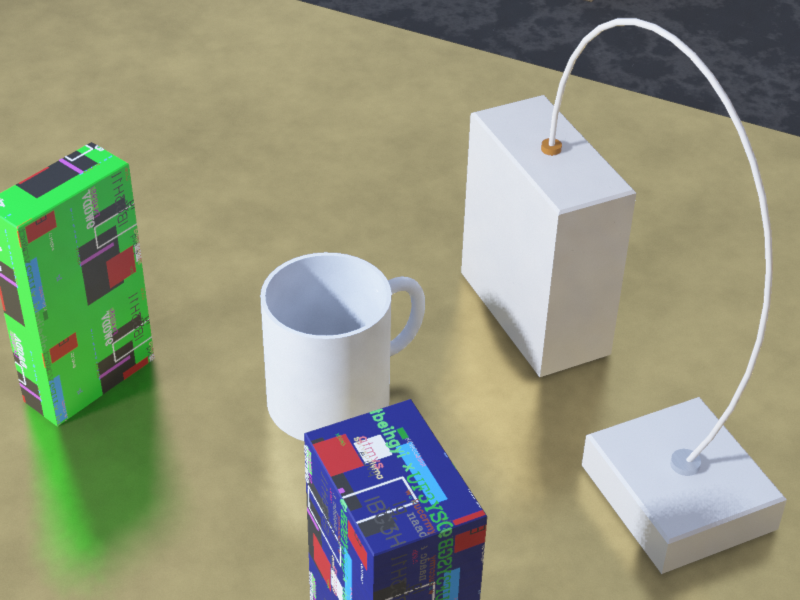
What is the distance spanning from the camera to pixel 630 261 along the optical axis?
116.1 centimetres

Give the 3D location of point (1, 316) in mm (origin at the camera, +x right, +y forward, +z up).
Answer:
(-302, 1100, -13)

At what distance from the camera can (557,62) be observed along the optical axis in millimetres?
2906

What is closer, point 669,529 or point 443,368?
point 669,529

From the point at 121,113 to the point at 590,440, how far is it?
0.568 m

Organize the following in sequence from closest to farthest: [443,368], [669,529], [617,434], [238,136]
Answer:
[669,529], [617,434], [443,368], [238,136]

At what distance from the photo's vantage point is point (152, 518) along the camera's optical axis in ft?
3.133

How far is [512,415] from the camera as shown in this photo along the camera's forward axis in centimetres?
103.1

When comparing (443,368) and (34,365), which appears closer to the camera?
(34,365)

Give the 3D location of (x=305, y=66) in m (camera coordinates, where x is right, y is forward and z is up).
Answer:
(-0.089, 1.368, 0.220)

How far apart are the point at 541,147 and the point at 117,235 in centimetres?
29.6

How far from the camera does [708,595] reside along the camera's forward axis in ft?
3.005

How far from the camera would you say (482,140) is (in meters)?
1.038

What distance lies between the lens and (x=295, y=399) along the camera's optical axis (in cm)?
98.5

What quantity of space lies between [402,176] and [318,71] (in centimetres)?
18.1

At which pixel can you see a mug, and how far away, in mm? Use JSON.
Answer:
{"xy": [331, 364], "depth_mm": 956}

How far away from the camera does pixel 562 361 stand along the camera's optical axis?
1.057 meters

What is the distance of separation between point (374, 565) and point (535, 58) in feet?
7.533
